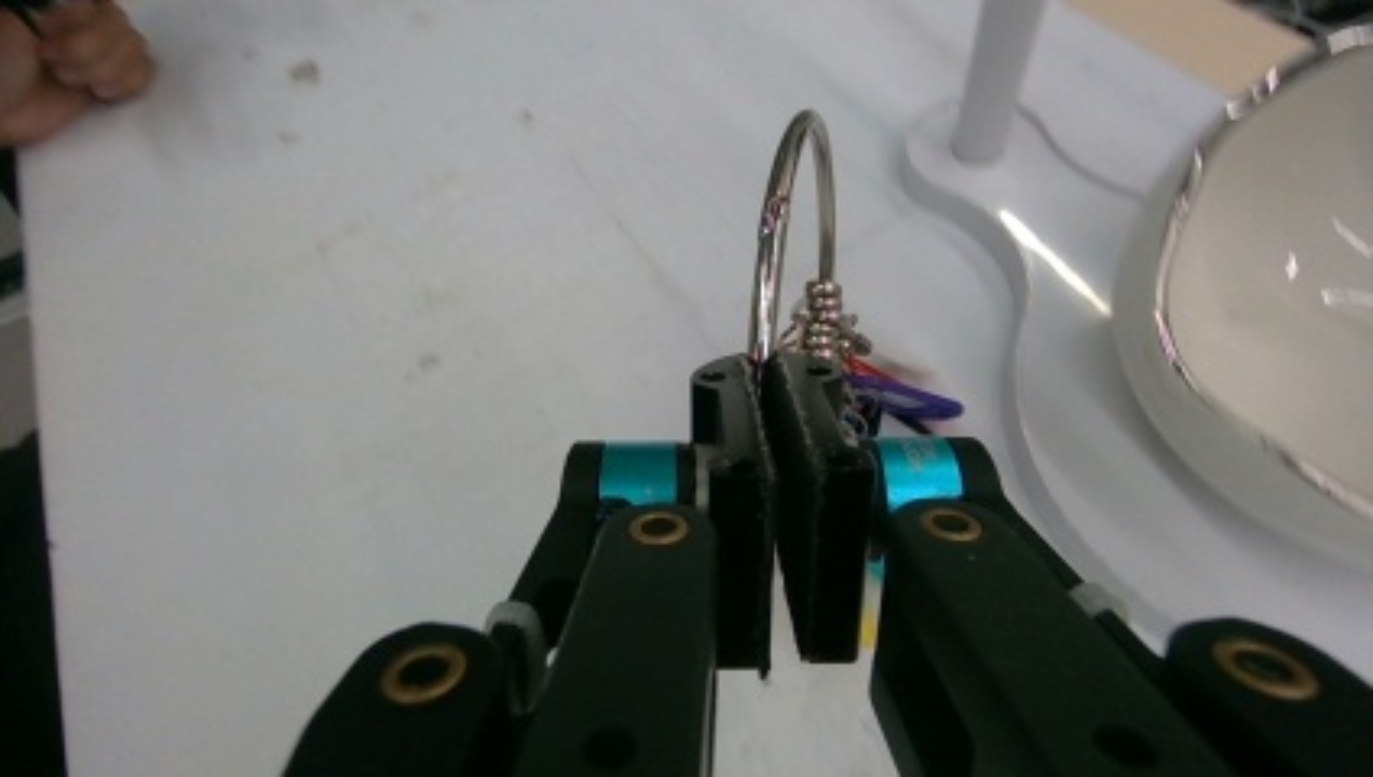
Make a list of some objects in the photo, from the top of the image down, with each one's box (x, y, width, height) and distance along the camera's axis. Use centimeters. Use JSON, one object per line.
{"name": "white ceramic bowl", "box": [1114, 32, 259, 535], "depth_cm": 20.8}
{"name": "white stand", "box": [907, 104, 262, 534], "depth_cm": 25.5}

